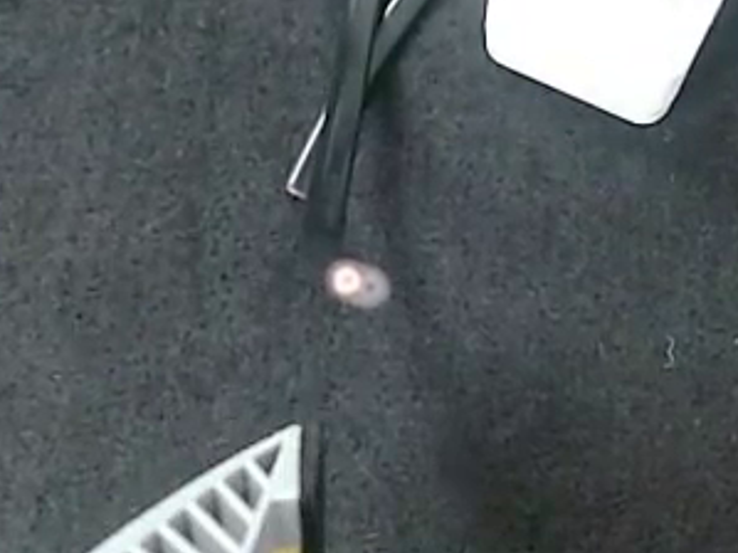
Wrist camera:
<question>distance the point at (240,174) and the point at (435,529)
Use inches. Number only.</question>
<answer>2.4</answer>
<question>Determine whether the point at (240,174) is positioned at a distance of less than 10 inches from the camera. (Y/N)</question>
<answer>Y</answer>
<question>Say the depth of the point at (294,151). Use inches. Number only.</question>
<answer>6.8</answer>
